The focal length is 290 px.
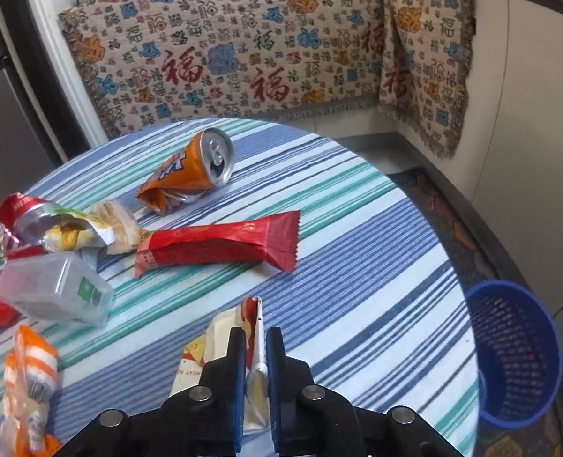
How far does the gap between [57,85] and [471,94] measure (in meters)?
1.127

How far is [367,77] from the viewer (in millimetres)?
847

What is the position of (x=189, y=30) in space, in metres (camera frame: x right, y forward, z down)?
(-0.233, 0.637, -0.566)

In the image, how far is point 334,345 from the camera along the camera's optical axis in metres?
0.150

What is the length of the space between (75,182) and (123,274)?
0.785 ft

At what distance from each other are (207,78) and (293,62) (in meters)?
0.260

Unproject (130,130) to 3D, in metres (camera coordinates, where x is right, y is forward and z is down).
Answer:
(-0.474, 0.800, -0.330)

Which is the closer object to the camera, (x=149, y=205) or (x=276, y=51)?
(x=149, y=205)

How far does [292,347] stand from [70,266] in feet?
0.475

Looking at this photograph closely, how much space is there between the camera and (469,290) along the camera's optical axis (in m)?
0.382

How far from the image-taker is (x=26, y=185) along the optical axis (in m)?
0.737

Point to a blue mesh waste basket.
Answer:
(513,351)

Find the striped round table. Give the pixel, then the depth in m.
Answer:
(372, 234), 0.207 m

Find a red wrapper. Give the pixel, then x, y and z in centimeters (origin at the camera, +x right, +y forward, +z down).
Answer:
[217, 243], at (-4.0, 18.0, 0.9)

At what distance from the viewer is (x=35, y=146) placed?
667 mm

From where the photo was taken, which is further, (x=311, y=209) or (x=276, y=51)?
(x=276, y=51)

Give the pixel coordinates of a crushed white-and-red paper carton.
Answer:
[250, 328]

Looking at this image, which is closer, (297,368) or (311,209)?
(297,368)

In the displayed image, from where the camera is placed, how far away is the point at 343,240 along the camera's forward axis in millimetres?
205

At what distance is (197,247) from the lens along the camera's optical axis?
18.3cm

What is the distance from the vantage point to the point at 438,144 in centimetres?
76.3

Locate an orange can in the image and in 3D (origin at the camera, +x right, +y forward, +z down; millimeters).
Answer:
(189, 168), at (-72, 218, -49)
